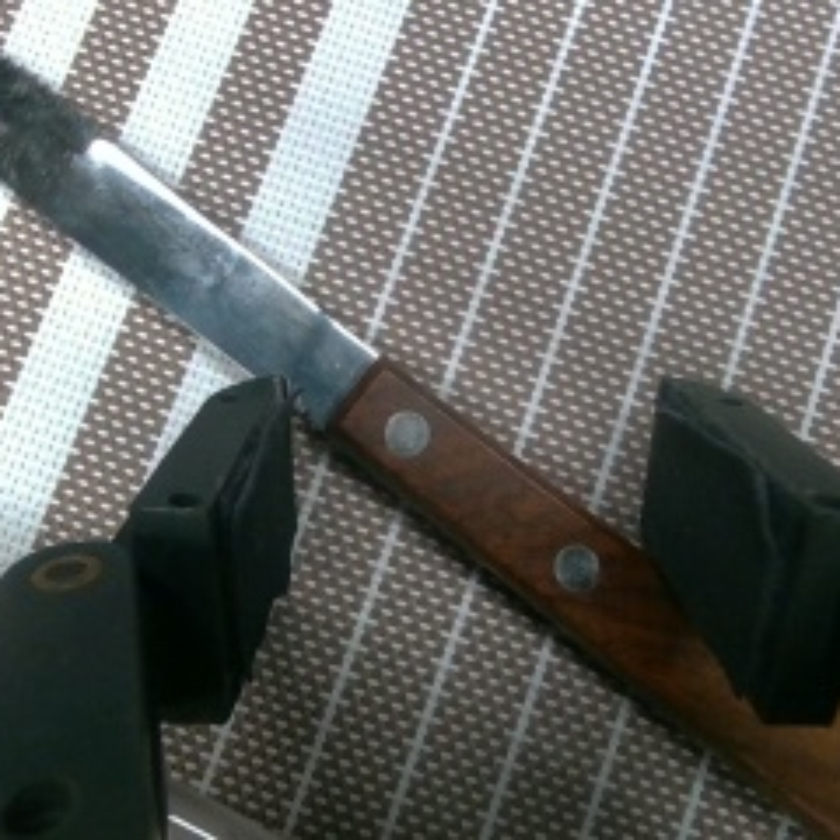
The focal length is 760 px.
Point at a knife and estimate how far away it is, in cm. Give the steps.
Position in the image: (558, 558)
Opposite edges: (319, 431), (379, 358)
Size in the image = sqrt((379 - 319)**2 + (431 - 358)**2) = 94 px
Real size ~ 1.3 cm
Distance = focal length * real size / size in the image = 760 * 1.3 / 94 = 10.5 cm
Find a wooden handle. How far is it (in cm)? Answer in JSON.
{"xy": [509, 516], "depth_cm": 10.1}
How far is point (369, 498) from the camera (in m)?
0.106
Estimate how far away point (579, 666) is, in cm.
10.4
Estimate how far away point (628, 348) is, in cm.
10.9
